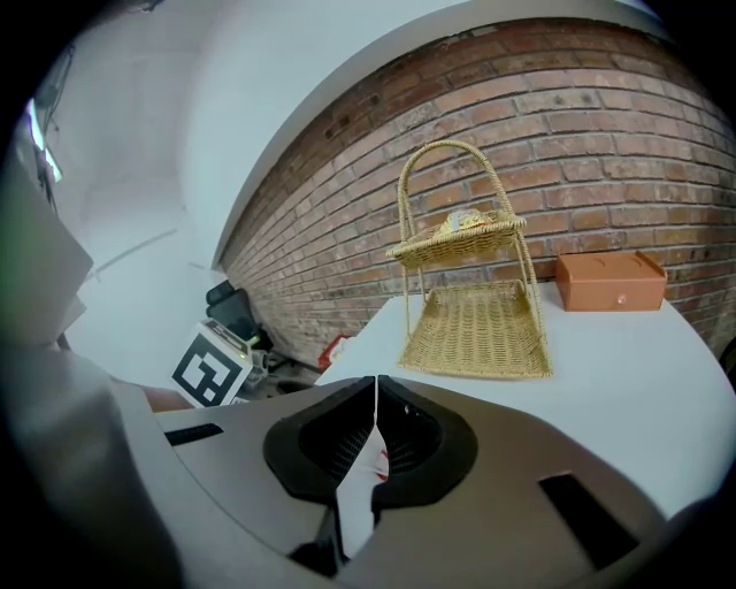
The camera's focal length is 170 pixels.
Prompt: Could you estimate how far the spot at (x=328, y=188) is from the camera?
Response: Approximately 0.570 metres

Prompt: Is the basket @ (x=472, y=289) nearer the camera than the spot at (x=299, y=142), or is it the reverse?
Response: The basket @ (x=472, y=289)

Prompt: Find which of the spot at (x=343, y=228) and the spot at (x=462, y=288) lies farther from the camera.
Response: The spot at (x=343, y=228)

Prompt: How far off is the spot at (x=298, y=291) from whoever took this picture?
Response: Approximately 1.011 metres

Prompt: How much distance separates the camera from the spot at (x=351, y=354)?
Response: Approximately 0.419 metres

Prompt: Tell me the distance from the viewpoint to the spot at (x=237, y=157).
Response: Approximately 0.518 metres

